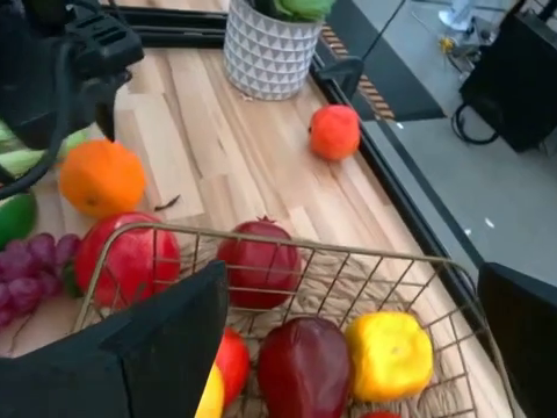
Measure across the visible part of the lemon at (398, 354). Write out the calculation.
Real span ≈ 6.9 cm
Edges: (351, 359), (433, 351)
Apparent span = √((433 - 351)² + (359 - 351)²) = 82 px
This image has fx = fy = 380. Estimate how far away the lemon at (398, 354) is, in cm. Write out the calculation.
Depth = focal length × real span / apparent span = 380 × 6.9 / 82 = 32.0 cm
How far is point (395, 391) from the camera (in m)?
0.302
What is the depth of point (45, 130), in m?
0.224
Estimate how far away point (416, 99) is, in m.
2.271
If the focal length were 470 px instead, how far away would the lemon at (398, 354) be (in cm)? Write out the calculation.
Depth = focal length × real span / apparent span = 470 × 6.9 / 82 = 39.5 cm
